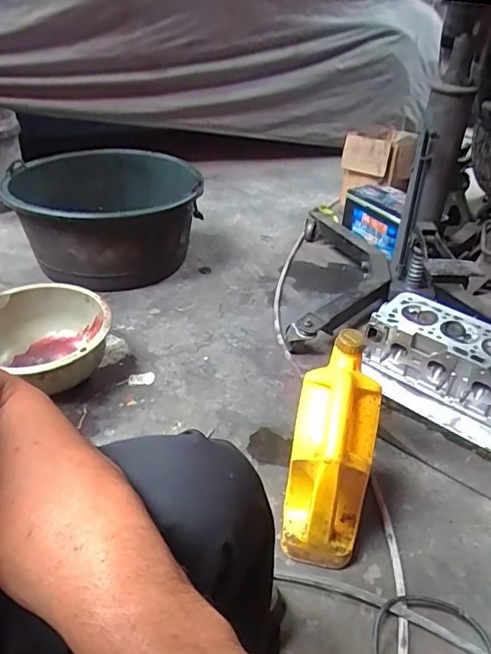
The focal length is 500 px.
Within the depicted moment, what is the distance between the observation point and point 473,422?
904 millimetres

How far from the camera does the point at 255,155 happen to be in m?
2.55

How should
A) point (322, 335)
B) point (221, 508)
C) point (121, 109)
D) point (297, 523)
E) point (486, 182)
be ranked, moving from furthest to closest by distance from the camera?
point (121, 109), point (486, 182), point (322, 335), point (297, 523), point (221, 508)

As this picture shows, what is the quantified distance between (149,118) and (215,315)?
124.3 centimetres

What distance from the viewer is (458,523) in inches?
33.23

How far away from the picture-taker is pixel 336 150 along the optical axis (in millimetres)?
2291

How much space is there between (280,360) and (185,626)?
3.280 ft

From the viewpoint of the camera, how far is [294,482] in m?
0.80

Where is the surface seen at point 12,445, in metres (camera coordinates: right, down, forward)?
(-0.135, 0.069, 0.286)

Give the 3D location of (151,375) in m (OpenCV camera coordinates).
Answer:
(-0.216, 0.113, 1.143)

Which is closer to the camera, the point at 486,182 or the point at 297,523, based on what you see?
the point at 297,523

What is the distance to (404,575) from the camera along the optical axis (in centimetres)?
77.8

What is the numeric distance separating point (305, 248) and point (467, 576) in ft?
3.82

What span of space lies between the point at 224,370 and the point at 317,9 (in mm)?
1572

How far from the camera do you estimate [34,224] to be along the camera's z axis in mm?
1311

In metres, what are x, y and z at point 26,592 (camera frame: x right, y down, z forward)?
(-0.111, 0.135, 0.248)

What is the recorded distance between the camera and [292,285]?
152.7 cm

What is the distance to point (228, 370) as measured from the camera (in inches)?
46.32

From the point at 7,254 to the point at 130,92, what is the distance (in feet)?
3.23

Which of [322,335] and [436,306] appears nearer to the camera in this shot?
[436,306]

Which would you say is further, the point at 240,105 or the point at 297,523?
the point at 240,105

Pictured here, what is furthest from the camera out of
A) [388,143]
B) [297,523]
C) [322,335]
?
[388,143]

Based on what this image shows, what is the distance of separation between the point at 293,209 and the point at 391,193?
18.37 inches
